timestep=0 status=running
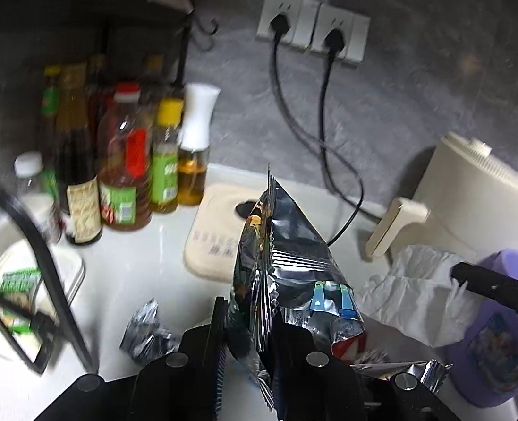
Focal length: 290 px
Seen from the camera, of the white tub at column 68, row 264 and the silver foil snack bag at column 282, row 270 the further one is the white tub.
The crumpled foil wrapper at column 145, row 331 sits 24.4 cm from the camera.
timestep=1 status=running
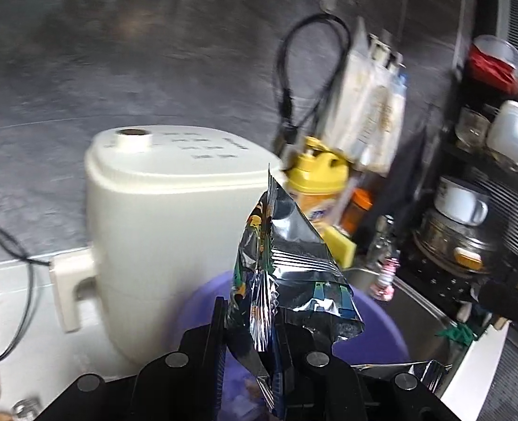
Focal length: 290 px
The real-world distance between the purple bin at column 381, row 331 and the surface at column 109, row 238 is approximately 26.3 cm.
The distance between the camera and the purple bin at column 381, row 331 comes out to 24.0 cm.
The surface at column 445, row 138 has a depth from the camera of 55.8 cm.
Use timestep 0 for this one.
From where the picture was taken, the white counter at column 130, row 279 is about 33.8 cm away.
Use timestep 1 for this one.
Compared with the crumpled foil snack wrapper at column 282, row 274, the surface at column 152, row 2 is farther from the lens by 19.4 cm.
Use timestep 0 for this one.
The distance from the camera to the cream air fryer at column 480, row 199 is 30.8 cm.
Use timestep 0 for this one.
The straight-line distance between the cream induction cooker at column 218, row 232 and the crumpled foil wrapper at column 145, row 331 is 19.7 cm.
